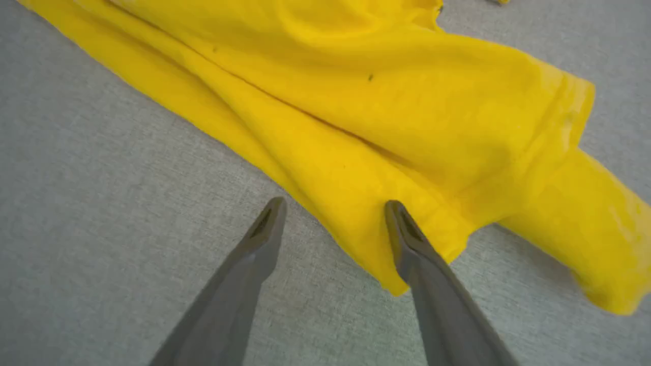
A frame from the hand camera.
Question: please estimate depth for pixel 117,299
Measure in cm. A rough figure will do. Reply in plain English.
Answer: From where the picture was taken, pixel 117,299 is about 11 cm away.

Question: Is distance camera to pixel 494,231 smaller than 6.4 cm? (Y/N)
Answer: N

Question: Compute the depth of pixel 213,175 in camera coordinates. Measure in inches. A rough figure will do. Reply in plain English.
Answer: Measured from the camera, pixel 213,175 is 5 in away.

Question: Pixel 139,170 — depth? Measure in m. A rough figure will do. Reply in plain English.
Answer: In camera coordinates, pixel 139,170 has a depth of 0.12 m.

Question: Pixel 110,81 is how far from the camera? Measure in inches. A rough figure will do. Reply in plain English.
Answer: Along the camera's viewing axis, pixel 110,81 is 5 in out.

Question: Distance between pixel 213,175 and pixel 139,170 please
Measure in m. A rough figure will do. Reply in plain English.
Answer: The distance separating pixel 213,175 and pixel 139,170 is roughly 0.04 m.

